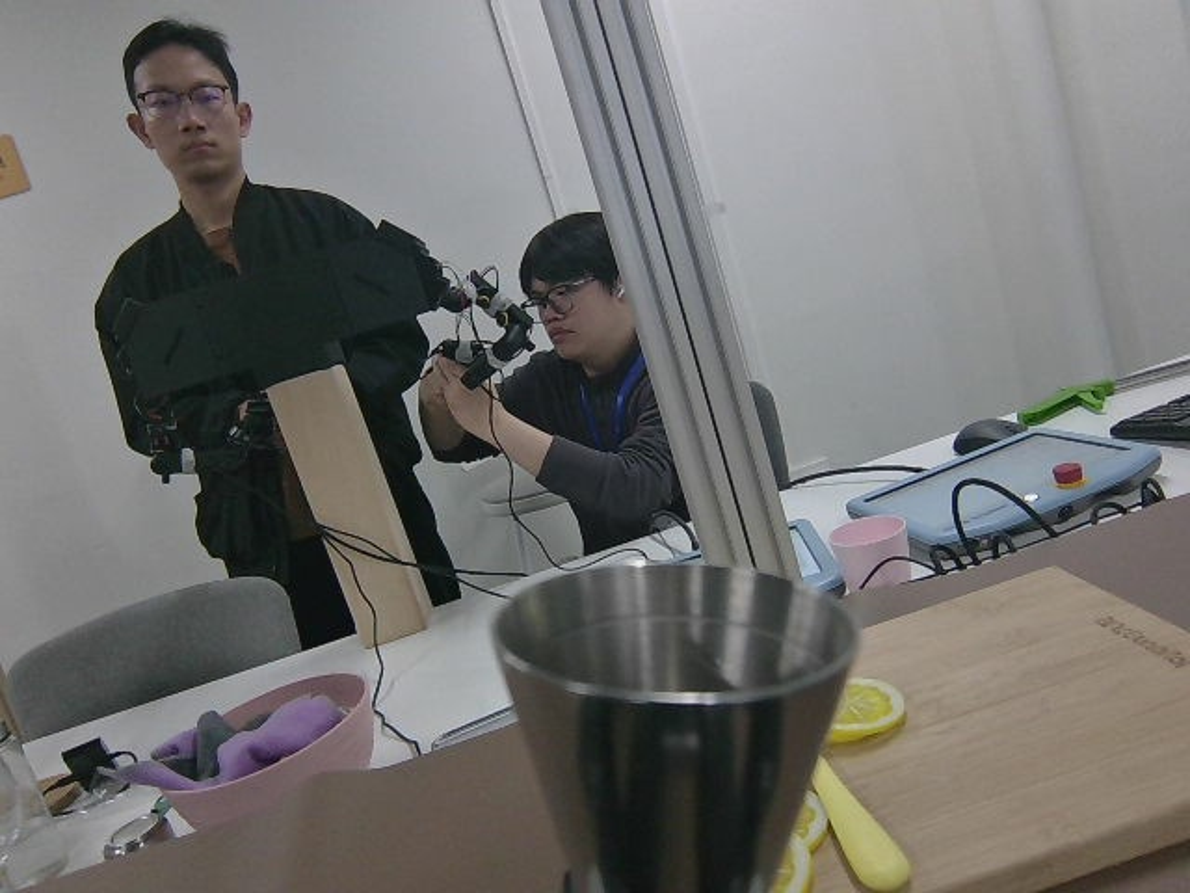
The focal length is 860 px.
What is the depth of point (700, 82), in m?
2.425
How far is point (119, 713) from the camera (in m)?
1.298
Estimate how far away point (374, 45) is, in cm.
230.2
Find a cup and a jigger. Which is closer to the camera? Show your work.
Cup: pixel (865, 540), depth: about 85.6 cm
Jigger: pixel (662, 720), depth: about 15.4 cm
Depths: 15.4 < 85.6
Closer: jigger
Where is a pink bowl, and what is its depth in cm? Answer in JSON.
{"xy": [344, 748], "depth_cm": 76.2}
